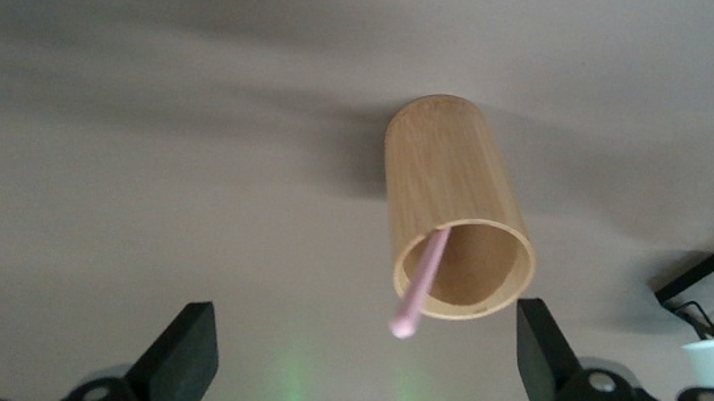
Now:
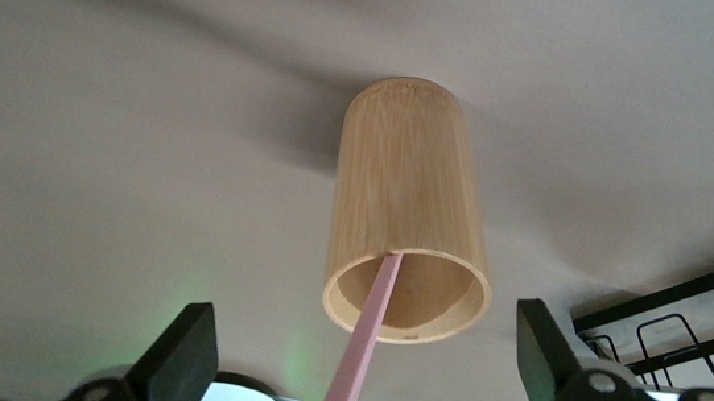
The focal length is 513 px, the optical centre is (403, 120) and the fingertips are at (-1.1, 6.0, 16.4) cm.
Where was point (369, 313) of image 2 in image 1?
[425, 270]
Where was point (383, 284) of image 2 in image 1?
[431, 250]
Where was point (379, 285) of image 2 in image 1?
[428, 252]
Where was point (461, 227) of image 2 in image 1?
[491, 197]
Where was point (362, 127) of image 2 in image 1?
[398, 144]
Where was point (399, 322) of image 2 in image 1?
[467, 300]
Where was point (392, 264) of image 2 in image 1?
[439, 237]
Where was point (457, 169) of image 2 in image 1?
[482, 156]
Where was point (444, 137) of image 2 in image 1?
[466, 134]
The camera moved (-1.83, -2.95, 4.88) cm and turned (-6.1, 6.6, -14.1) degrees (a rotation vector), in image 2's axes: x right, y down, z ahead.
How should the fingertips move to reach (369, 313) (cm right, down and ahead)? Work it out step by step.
Match in image 1: (425, 270)
Lens distortion: small
Without the rotation = (425, 270) rotated by (6.1, -6.6, 14.1) degrees = (337, 207)
Parallax in y = 207 - 313 = -106 px
Pixels from centre = 207 - 120 = 87 px
Depth = (focal length · move down - pixels from centre · move ahead) / parallax = (513 · (-2.95) - 87 · 4.88) / (-106) = (-1513.35 - 424.56) / (-106) = -1937.91 / (-106) = 18.3 cm
Right of the camera = (x - centre x) · depth / focal length = (369 - 403) · 18.3 / 513 = -1.2 cm
Down from the camera = (y - centre y) · depth / focal length = (313 - 120) · 18.3 / 513 = 6.9 cm
Offset = (right, down, depth) - fingertips = (-1.2, 6.9, 18.3) - (-1.1, 6.0, 16.4) = (-0.1, 0.9, 1.9) cm
Would closing now pinch that exact spot? no
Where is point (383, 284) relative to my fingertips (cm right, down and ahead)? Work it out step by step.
Match in image 1: (431, 250)
Lens distortion: small
Without the rotation = (431, 250) rotated by (6.1, -6.6, 14.1) degrees = (347, 190)
Parallax in y = 190 - 284 = -94 px
Pixels from centre = 190 - 120 = 70 px
Depth = (focal length · move down - pixels from centre · move ahead) / parallax = (513 · (-2.95) - 70 · 4.88) / (-94) = (-1513.35 - 341.6) / (-94) = -1854.95 / (-94) = 19.7 cm
Right of the camera = (x - centre x) · depth / focal length = (383 - 403) · 19.7 / 513 = -0.8 cm
Down from the camera = (y - centre y) · depth / focal length = (284 - 120) · 19.7 / 513 = 6.3 cm
Offset = (right, down, depth) - fingertips = (-0.8, 6.3, 19.7) - (-1.1, 6.0, 16.4) = (0.3, 0.3, 3.3) cm
Would closing now pinch that exact spot? no
